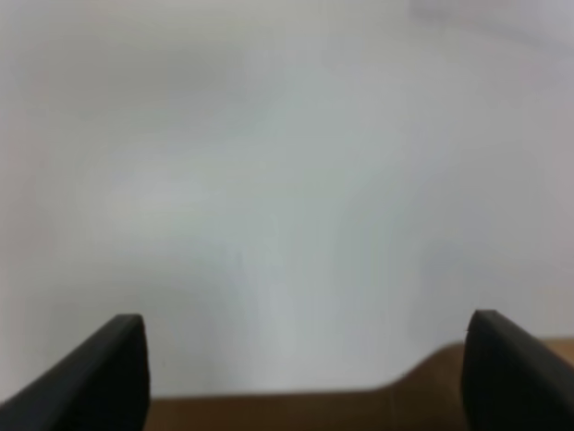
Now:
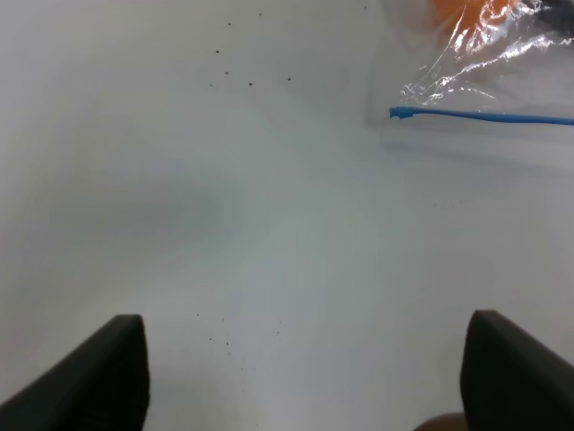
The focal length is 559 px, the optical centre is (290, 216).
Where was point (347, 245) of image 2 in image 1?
[376, 149]
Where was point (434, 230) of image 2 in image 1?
[476, 135]
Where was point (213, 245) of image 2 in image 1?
[226, 144]
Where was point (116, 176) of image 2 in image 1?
[116, 57]
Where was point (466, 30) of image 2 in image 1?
out of view
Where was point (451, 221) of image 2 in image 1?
[496, 124]
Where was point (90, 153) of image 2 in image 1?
[86, 28]
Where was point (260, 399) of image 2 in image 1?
[274, 314]
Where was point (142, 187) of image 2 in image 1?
[147, 71]
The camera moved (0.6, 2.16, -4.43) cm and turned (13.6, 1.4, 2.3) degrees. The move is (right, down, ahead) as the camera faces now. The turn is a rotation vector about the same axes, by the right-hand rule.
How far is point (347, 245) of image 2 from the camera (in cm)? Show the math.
In image 1: (376, 149)
Lens distortion: small
Without the rotation = (376, 149) rotated by (-13.6, -1.4, -2.3) degrees = (362, 279)
Shift in y = 279 - 245 = 34 px
Pixels from centre = 279 - 216 = 63 px
Depth = (focal length * move down - pixels from centre * move ahead) / shift = (559 * 2.16 - 63 * (-4.43)) / 34 = (1207.44 - (-279.09)) / 34 = 1486.53 / 34 = 43.7 cm
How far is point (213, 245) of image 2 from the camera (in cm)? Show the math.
In image 1: (226, 144)
Lens distortion: small
Without the rotation = (226, 144) rotated by (-13.6, -1.4, -2.3) degrees = (212, 280)
Shift in y = 280 - 245 = 35 px
Pixels from centre = 280 - 216 = 64 px
Depth = (focal length * move down - pixels from centre * move ahead) / shift = (559 * 2.16 - 64 * (-4.43)) / 35 = (1207.44 - (-283.52)) / 35 = 1490.96 / 35 = 42.6 cm
